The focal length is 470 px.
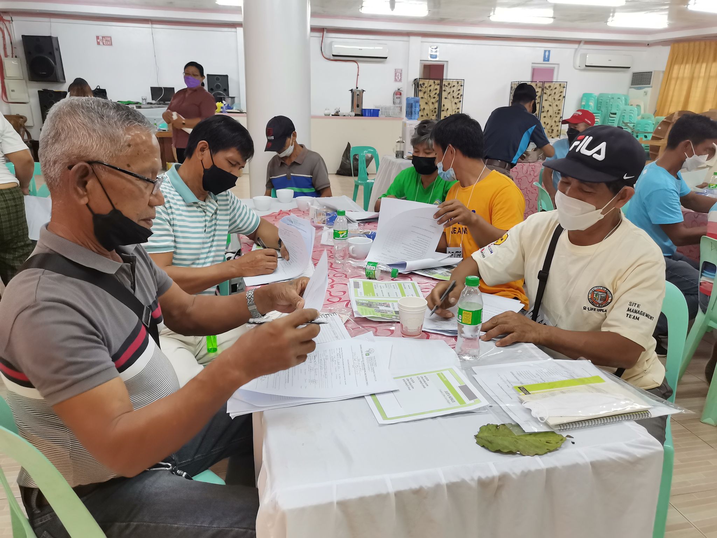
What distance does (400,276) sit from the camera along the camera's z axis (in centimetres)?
191

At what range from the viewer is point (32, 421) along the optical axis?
929mm

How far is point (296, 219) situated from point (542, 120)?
450 inches

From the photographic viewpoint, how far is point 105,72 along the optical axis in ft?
31.8

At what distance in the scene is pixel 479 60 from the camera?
37.3 ft

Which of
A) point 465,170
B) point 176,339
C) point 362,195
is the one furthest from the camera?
point 362,195

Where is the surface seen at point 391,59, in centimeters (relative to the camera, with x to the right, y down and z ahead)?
(76, -488, 1080)

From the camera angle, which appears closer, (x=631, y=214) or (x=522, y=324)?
(x=522, y=324)

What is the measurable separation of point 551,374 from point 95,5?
10775 millimetres

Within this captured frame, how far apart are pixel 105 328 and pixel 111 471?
302 mm

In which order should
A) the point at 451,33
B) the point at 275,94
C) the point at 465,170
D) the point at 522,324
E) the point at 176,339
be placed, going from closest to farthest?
the point at 522,324 < the point at 176,339 < the point at 465,170 < the point at 275,94 < the point at 451,33

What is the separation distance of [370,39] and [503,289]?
33.4ft

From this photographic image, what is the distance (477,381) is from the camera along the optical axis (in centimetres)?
112

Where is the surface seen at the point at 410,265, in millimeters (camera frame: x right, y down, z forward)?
(216, -15, 1923)

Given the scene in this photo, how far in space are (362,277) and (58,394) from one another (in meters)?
1.21

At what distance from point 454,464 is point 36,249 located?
0.93 m

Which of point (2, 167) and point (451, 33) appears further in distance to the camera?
point (451, 33)

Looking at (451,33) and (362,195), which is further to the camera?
(451,33)

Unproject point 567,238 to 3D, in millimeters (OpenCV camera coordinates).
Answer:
(716, -106, 1596)

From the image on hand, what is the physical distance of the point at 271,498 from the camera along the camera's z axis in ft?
2.55

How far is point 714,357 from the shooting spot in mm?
2648

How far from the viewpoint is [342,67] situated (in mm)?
10633

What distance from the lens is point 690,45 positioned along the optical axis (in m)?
10.6
